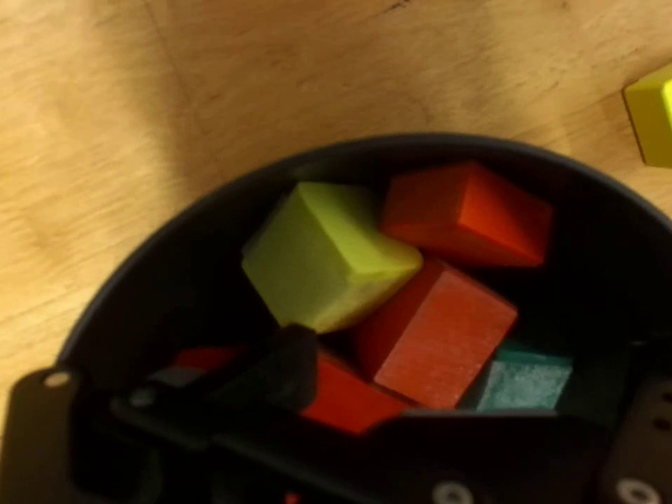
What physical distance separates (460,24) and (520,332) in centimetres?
9.7

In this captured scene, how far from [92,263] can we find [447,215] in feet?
0.383

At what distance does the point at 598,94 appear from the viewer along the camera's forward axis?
0.549 feet

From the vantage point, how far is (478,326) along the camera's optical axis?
143mm

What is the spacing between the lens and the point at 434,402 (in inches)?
5.75

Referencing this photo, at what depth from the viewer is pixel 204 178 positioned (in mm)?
164

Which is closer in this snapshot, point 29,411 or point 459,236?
point 29,411

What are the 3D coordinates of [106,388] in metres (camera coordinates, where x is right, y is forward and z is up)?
(-0.044, 0.098, -0.026)

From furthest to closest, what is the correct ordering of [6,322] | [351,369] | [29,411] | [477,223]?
1. [6,322]
2. [351,369]
3. [477,223]
4. [29,411]

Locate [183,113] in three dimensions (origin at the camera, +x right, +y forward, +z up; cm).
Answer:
(-4.7, 15.9, 4.3)

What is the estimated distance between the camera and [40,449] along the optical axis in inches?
3.22

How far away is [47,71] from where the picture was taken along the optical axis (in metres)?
0.153

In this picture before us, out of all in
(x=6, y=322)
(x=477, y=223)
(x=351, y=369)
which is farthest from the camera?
(x=6, y=322)

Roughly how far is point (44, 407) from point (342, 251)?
0.071m

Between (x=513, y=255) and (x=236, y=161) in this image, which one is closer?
(x=513, y=255)

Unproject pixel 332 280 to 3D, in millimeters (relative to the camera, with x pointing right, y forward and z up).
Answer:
(-1, 130, -7)

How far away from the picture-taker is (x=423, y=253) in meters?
0.144

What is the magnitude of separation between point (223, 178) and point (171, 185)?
0.055ft

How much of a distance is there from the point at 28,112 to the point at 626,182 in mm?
194

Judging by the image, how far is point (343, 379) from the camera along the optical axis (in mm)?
140

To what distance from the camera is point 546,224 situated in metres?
0.133

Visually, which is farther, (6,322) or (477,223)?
(6,322)

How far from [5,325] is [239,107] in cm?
10.7
